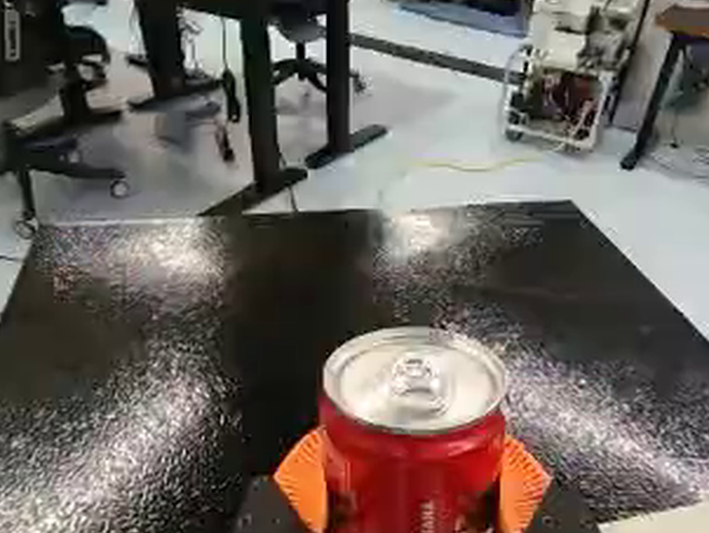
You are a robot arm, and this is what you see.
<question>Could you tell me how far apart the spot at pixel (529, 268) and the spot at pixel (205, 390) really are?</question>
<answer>About 0.26 m.</answer>
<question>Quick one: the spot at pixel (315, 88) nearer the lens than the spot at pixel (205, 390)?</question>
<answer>Nope.</answer>
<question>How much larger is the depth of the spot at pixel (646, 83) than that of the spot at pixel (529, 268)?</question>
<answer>About 2.45 m.</answer>
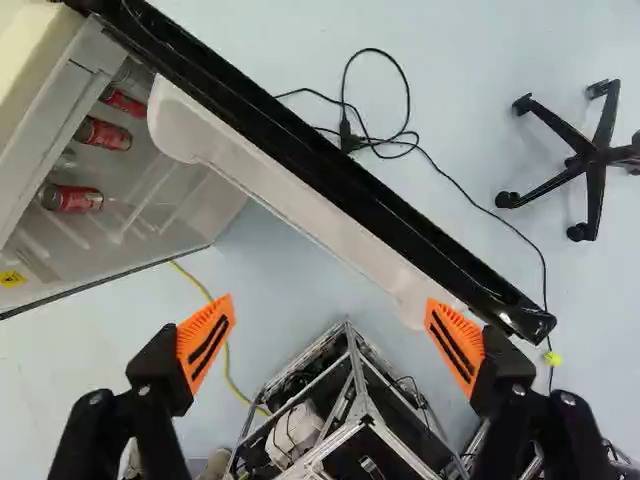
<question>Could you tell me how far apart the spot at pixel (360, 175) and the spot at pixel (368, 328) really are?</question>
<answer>About 0.97 m.</answer>
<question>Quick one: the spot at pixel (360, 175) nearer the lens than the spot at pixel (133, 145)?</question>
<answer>Yep.</answer>
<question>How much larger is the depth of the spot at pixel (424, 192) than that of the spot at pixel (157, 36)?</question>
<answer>About 0.81 m.</answer>
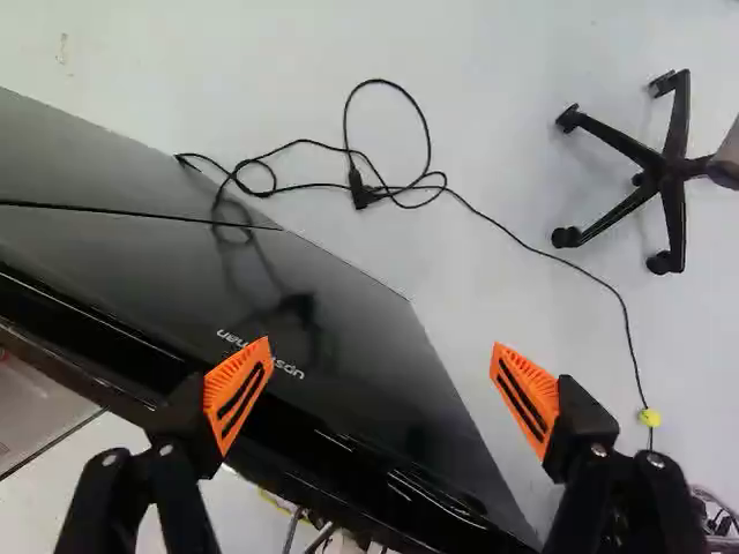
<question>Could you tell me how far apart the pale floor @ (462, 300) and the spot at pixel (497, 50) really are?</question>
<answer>About 0.80 m.</answer>
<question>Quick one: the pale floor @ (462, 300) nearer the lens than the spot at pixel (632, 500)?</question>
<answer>Nope.</answer>
